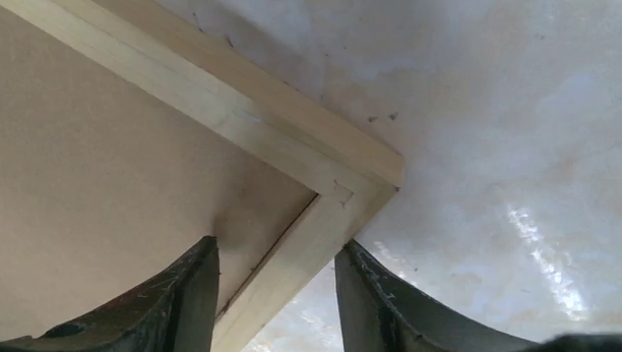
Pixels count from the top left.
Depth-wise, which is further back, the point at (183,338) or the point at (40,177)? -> Farther: the point at (40,177)
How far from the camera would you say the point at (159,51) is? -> 10.5cm from the camera.
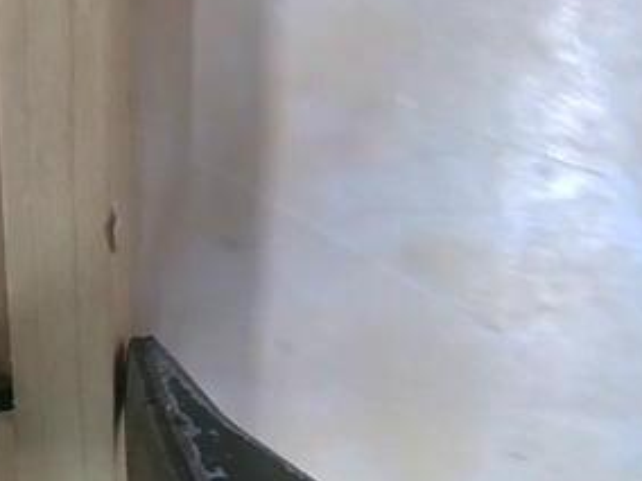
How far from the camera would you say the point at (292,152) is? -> 12.8cm from the camera.
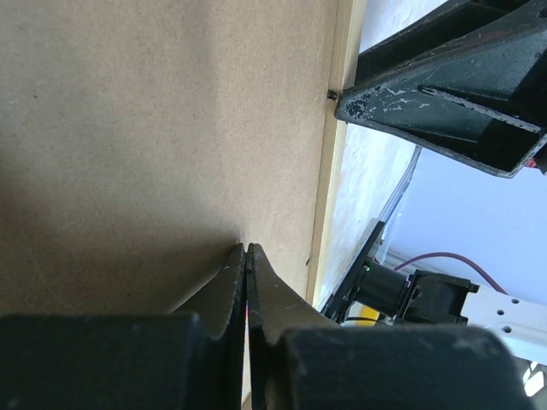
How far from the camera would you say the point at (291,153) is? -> 17.2cm from the camera.
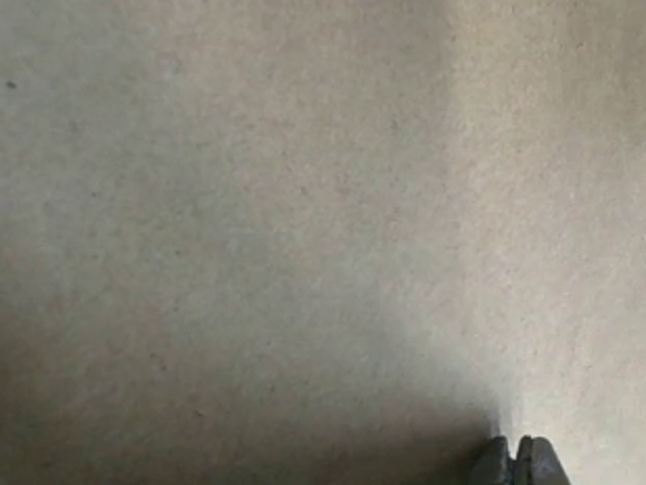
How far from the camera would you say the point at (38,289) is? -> 8.2cm from the camera.
